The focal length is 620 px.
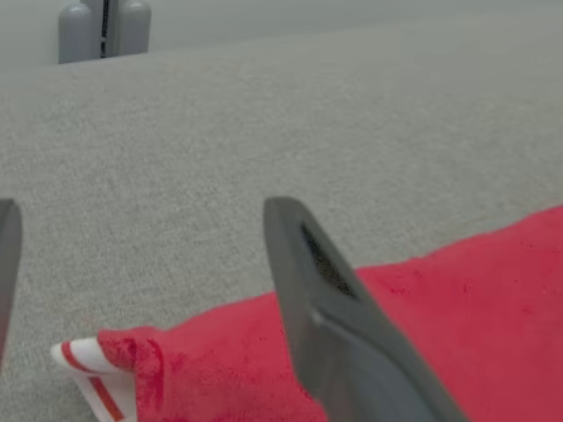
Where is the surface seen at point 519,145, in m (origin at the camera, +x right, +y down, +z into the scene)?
(0.140, -0.040, 0.400)

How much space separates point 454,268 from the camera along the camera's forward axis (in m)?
0.282

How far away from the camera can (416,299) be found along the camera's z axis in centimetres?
26.9

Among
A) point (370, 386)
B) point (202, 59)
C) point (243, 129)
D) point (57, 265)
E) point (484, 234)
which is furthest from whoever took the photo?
point (202, 59)

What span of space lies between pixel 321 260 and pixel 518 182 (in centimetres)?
30.6

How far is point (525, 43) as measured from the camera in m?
0.538

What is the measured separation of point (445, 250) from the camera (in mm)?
298

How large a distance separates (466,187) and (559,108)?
5.43 inches

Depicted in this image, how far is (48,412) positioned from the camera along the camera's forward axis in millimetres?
209

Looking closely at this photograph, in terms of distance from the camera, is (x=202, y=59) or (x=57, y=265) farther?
(x=202, y=59)

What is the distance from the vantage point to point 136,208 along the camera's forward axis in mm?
288

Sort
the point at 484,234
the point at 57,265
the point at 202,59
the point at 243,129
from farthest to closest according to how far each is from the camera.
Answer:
the point at 202,59 → the point at 243,129 → the point at 484,234 → the point at 57,265

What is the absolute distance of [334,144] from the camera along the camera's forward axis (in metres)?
0.360

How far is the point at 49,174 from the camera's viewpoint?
29.2 centimetres

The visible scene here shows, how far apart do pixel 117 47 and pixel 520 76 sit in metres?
0.444

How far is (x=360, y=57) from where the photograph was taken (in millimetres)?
457

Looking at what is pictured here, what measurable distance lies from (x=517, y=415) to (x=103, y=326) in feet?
0.497

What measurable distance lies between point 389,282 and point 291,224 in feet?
0.590

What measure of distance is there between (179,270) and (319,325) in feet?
0.624

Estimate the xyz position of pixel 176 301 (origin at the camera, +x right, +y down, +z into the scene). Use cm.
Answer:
(-4.3, 3.7, 25.5)

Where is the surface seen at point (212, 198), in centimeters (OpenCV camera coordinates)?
(-3.3, -0.6, 30.3)

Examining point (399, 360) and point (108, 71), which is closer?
point (399, 360)
